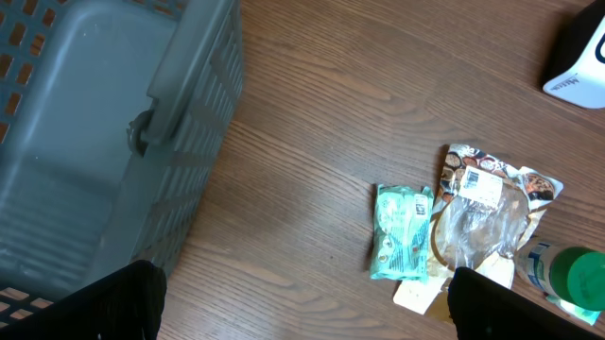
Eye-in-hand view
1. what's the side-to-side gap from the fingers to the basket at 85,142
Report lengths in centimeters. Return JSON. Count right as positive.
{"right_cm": -26.8}
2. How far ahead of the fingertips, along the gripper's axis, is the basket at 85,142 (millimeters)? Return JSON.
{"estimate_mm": 280}
